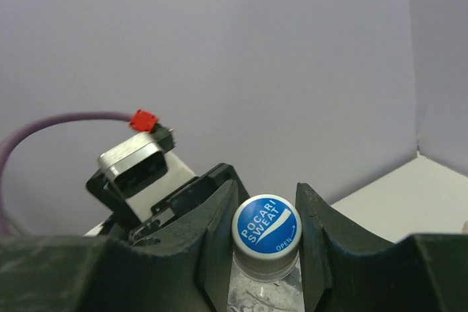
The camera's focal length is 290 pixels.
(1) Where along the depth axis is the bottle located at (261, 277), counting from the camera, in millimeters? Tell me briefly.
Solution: The camera sees the bottle located at (261, 277) at a depth of 122 mm.
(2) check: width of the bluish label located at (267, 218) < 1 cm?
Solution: no
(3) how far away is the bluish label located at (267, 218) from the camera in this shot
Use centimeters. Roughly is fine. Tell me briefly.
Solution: The estimated depth of the bluish label located at (267, 218) from the camera is 12 cm.
